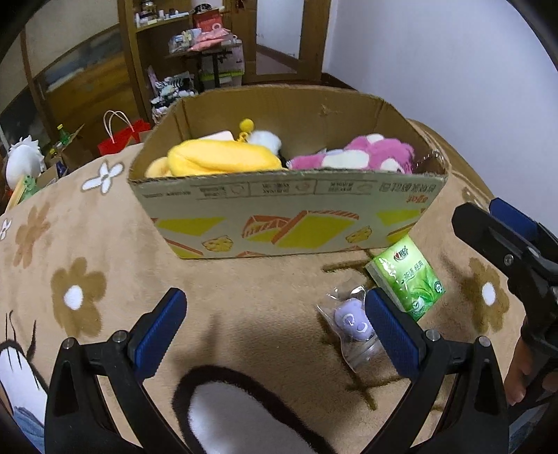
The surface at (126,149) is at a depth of 31 cm.
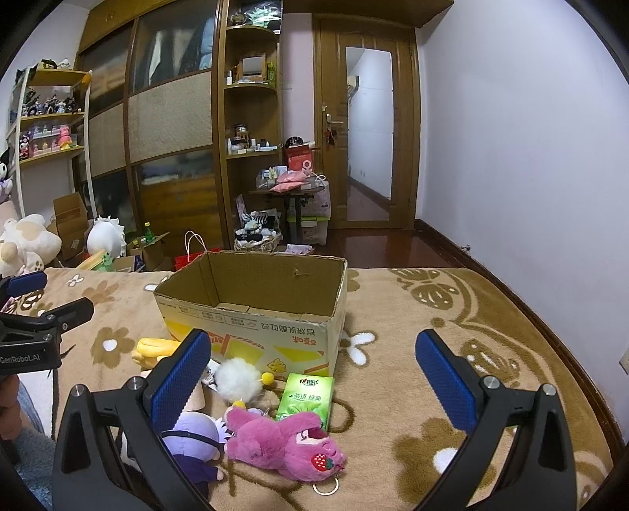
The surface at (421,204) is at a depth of 205 cm.
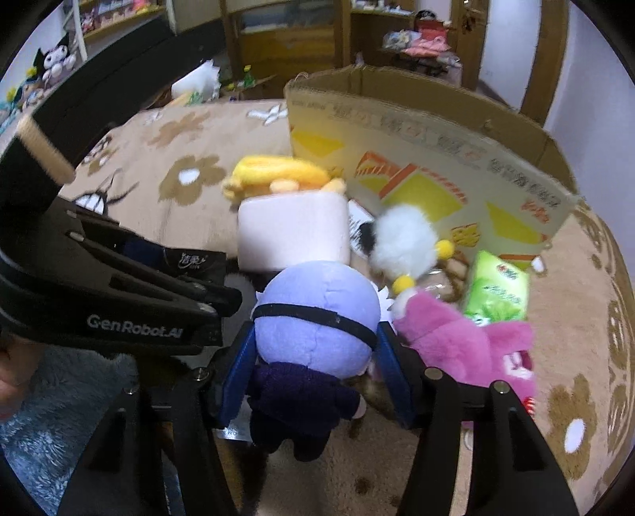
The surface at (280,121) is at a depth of 37 cm.
